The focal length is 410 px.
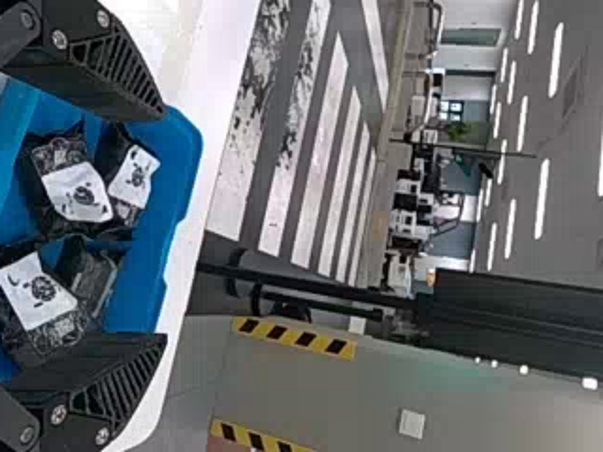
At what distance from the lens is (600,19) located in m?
4.97

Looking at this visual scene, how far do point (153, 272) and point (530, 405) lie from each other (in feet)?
7.36

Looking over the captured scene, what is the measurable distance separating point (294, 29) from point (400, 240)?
6.34m

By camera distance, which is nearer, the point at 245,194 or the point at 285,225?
the point at 245,194

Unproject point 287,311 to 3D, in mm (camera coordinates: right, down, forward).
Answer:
(-116, 715, 3427)

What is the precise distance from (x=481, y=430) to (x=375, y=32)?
16.385 ft

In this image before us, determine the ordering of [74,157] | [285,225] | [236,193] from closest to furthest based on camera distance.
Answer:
[74,157] < [236,193] < [285,225]

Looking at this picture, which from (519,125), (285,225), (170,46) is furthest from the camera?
(519,125)

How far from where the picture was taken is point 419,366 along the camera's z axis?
7.412 ft

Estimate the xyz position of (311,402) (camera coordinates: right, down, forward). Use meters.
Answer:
(0.061, 1.018, 2.360)

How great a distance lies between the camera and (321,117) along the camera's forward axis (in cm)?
373.7

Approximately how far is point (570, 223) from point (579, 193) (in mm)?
400

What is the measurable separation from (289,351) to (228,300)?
0.49 metres

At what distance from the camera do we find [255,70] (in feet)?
7.97

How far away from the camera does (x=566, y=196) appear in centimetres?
519.2

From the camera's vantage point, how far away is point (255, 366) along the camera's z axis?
248.9cm

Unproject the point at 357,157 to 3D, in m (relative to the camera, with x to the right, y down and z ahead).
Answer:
(0.749, -0.927, 5.493)

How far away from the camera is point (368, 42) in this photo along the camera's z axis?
5.13 meters

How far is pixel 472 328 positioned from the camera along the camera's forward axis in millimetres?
1598

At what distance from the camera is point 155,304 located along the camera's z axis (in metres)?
0.51

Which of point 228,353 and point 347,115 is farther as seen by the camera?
point 347,115

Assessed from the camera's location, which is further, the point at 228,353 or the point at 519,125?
the point at 519,125

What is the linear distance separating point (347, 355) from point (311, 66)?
2266 millimetres
